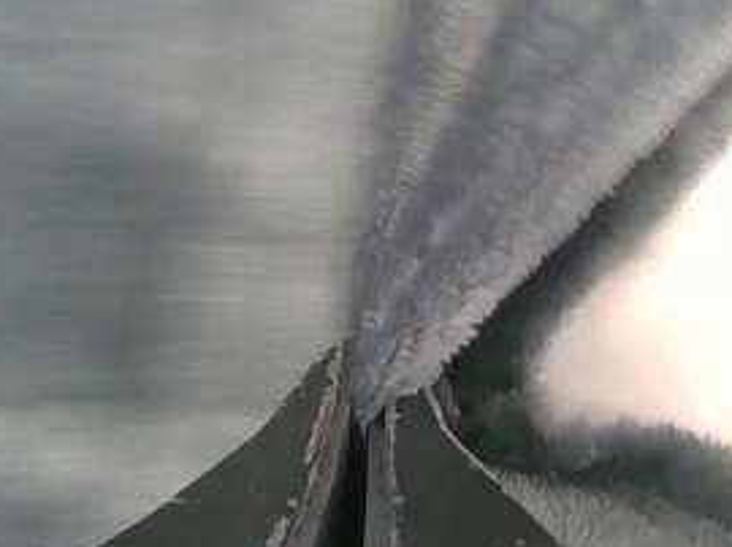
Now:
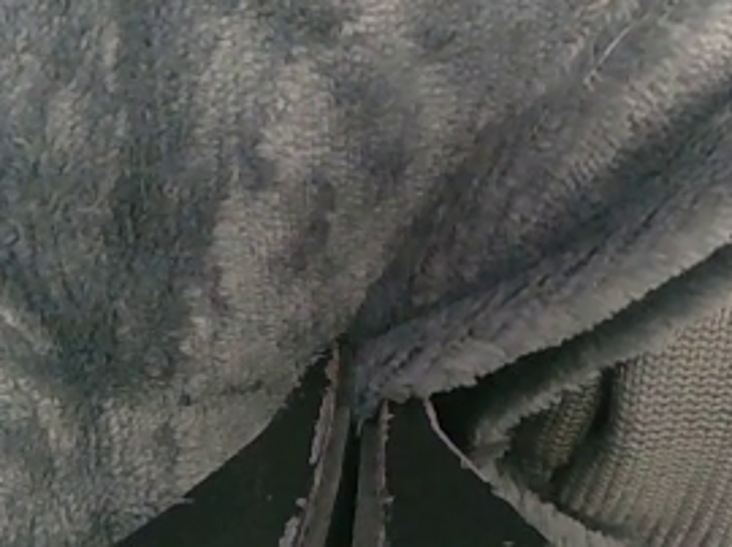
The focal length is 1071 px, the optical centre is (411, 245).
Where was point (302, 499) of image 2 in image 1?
on the gripper
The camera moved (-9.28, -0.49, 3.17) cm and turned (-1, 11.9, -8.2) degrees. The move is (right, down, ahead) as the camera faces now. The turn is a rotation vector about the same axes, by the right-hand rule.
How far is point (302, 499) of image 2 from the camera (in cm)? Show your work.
Same point in image 1: it moves with the camera, so can't triangulate
Depth by eye ≈ 9.1 cm
